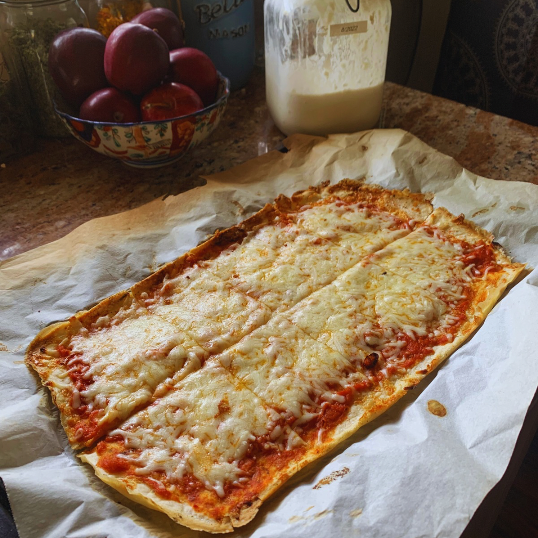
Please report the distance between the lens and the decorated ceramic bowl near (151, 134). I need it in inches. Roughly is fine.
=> Roughly 27 in from the viewpoint.
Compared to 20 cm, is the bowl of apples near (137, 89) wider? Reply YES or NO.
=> NO
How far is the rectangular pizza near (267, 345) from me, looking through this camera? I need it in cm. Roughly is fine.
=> The camera is 57 cm from the rectangular pizza near (267, 345).
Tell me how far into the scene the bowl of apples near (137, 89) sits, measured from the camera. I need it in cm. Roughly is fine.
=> It's about 69 cm away.
